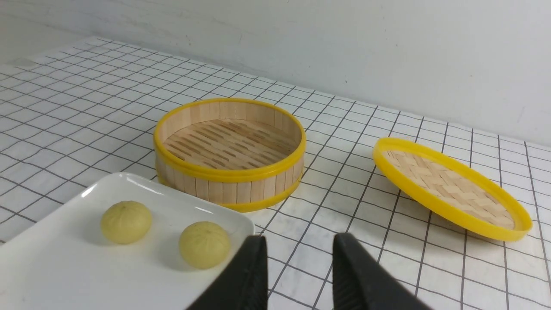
range to pixel (397, 85) (centimeters) ... 81.7
range to pixel (102, 23) (centimeters) ... 111.3
range to pixel (351, 213) (centimeters) ... 54.0
range to pixel (72, 283) (centimeters) ... 40.9
range to pixel (395, 32) (centimeters) ... 76.7
range to pixel (268, 156) (centimeters) ... 60.2
